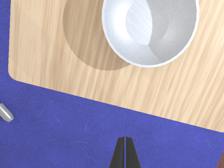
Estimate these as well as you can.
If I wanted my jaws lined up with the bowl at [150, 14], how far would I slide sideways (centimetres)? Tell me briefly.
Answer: 3.6 cm right, more or less.
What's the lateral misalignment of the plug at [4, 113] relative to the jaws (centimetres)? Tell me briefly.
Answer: Close to 19.5 cm left.
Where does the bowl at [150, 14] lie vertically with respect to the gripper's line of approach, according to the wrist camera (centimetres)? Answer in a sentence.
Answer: Go 9.8 cm up.
